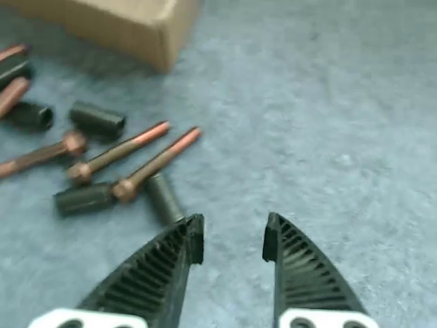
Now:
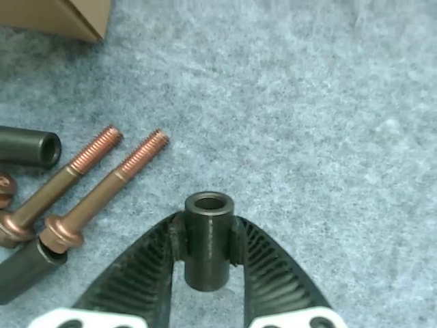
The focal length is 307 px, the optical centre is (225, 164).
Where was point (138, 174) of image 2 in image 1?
[176, 157]
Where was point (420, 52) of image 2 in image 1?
[365, 118]
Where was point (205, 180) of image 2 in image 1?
[219, 171]
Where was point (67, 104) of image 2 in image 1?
[135, 104]
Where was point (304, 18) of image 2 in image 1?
[297, 84]
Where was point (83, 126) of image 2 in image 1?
[144, 119]
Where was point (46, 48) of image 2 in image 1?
[130, 66]
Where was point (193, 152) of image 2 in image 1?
[215, 149]
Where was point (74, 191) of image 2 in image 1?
[128, 159]
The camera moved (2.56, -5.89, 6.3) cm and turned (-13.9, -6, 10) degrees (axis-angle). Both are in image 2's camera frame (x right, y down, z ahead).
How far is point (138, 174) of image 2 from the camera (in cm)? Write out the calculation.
Same point in image 1: (176, 157)
Lens distortion: small
Corrected for the turn = (176, 157) rotated by (13.9, 6, -10) degrees = (200, 88)
Disparity in y = 88 - 174 = -86 px
Pixels from centre = 88 - 164 = -76 px
Depth = (focal length × move down - pixels from centre × move ahead) / disparity = (307 × (-5.89) - (-76) × 6.3) / (-86) = (-1808.23 - (-478.8)) / (-86) = -1329.43 / (-86) = 15.5 cm
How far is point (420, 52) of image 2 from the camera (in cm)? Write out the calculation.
Same point in image 1: (365, 118)
Lens distortion: small
Corrected for the turn = (365, 118) rotated by (13.9, 6, -10) degrees = (401, 1)
Disparity in y = 1 - 52 = -51 px
Pixels from centre = 1 - 164 = -163 px
Depth = (focal length × move down - pixels from centre × move ahead) / disparity = (307 × (-5.89) - (-163) × 6.3) / (-51) = (-1808.23 - (-1026.9)) / (-51) = -781.33 / (-51) = 15.3 cm
